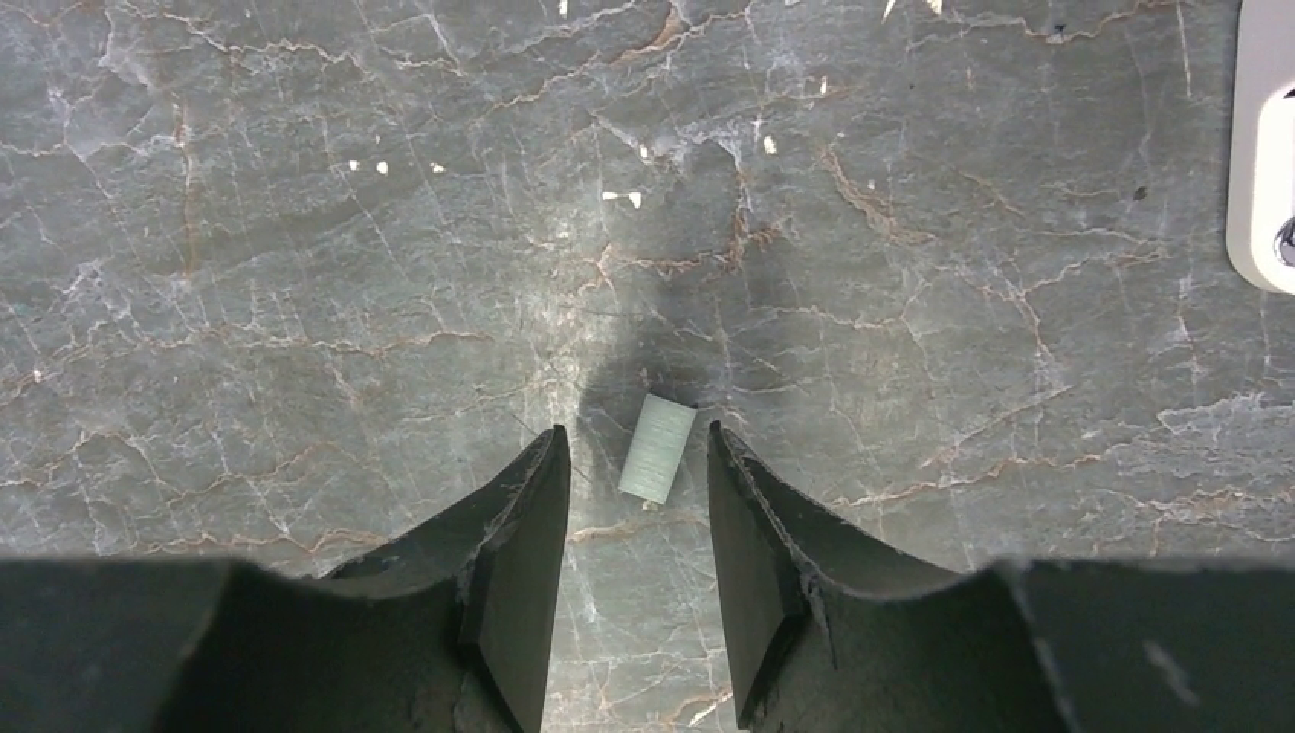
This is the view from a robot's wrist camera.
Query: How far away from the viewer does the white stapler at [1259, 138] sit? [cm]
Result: 12.2 centimeters
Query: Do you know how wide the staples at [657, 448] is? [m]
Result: 0.013 meters
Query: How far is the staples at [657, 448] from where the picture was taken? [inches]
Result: 6.1 inches
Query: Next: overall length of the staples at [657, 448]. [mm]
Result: 25 millimeters
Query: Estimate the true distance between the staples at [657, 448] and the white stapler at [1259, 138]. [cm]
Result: 13.2 centimeters
